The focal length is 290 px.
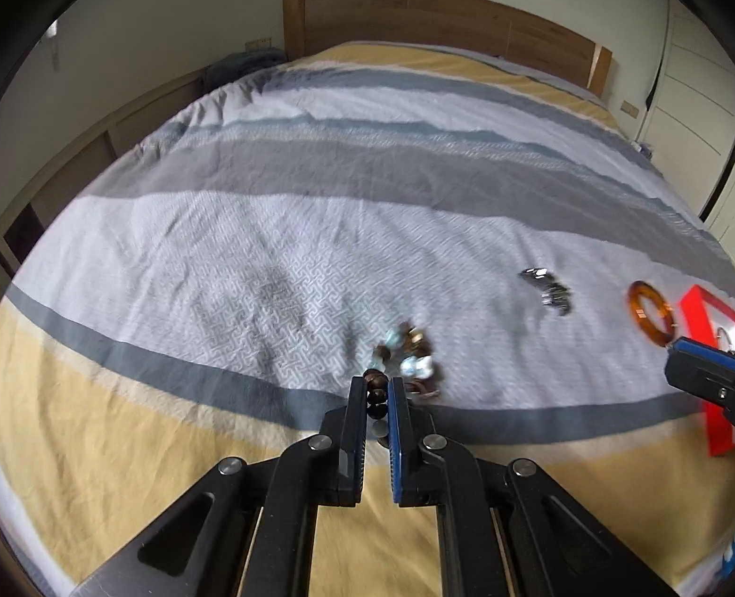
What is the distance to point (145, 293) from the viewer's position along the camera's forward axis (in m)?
0.180

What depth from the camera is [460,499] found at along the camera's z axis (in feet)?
0.178

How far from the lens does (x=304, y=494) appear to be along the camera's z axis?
0.187 ft

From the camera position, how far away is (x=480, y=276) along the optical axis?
0.676 ft

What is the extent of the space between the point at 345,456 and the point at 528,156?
1.527 feet

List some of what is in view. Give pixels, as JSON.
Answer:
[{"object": "wooden headboard", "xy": [441, 18]}]

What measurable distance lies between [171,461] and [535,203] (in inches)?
15.46

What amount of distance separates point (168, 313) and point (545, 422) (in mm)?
260

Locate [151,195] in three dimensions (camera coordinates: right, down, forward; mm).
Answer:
(-269, -130, 271)

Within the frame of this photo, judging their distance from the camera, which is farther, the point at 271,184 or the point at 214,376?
the point at 271,184

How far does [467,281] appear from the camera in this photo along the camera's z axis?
20.3cm

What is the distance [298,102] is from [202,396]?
615 millimetres

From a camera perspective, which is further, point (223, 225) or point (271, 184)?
point (271, 184)

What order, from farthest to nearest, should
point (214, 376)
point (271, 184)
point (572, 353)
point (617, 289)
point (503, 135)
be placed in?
1. point (503, 135)
2. point (271, 184)
3. point (617, 289)
4. point (572, 353)
5. point (214, 376)

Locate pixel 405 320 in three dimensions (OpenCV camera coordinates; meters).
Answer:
(0.024, 0.014, 0.181)

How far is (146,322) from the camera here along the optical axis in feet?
0.540

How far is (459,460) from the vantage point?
68 mm

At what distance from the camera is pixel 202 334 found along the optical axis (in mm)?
164
